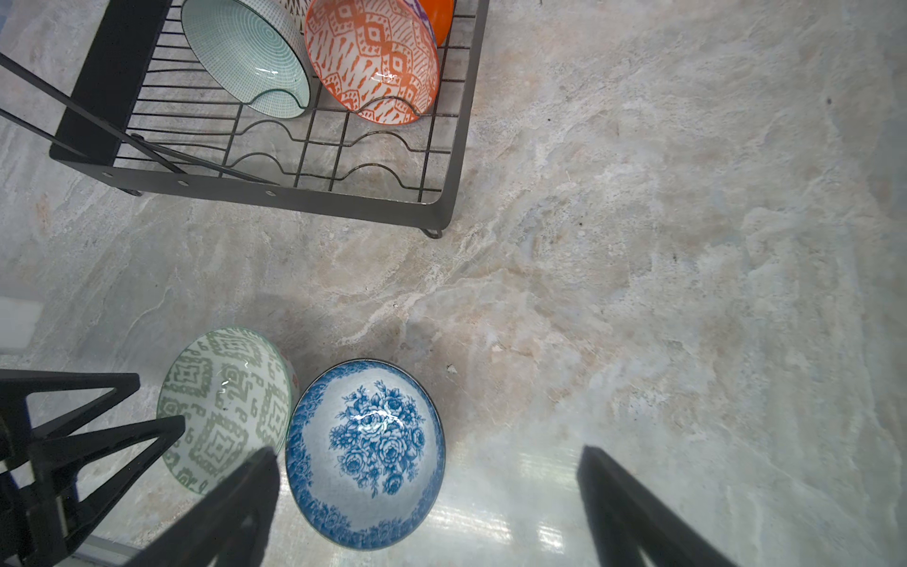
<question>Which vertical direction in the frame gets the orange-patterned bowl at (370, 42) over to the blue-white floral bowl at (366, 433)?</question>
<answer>down</answer>
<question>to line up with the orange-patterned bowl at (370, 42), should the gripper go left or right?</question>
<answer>left</answer>
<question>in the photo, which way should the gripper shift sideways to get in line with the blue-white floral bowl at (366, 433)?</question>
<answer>left</answer>
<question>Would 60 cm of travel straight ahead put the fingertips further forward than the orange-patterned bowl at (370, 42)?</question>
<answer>Yes</answer>
